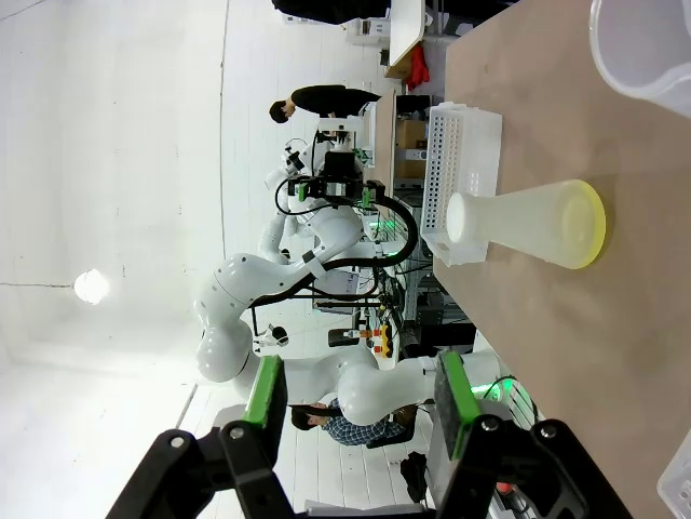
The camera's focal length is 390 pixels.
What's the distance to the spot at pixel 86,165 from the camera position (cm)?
374 cm.
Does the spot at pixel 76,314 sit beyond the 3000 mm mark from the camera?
Yes.
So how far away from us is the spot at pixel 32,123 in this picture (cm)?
333 cm.
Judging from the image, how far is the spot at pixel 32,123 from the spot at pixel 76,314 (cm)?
246 cm.
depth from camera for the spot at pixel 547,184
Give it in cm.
48 cm.
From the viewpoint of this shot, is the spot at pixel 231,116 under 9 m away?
Yes.
